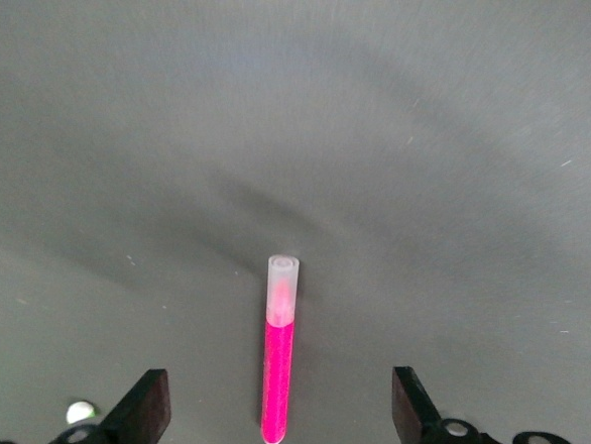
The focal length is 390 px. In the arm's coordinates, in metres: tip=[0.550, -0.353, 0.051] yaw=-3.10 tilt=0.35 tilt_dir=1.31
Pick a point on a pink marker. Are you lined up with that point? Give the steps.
Pink marker: pixel (279, 363)
Where the gripper would land: (299, 313)
Gap right in the picture ≈ -0.011 m
Gap up in the picture ≈ -0.028 m
Picture right, in the arm's axes = (cos(yaw), sin(yaw)) = (cos(-3.10), sin(-3.10)) = (-0.999, -0.042)
Picture up, in the arm's axes = (-sin(yaw), cos(yaw)) = (0.042, -0.999)
Move = gap right × picture right + gap up × picture up = -0.011 × (-0.999, -0.042) + (-0.028) × (0.042, -0.999) = (0.010, 0.028) m
Target = tip + move = (0.550, -0.353) + (0.010, 0.028) = (0.560, -0.325) m
Length of the move = √(0.010² + 0.028²) = 0.030 m
Lined up (within 0.02 m)? 0.030 ≥ 0.02, so no
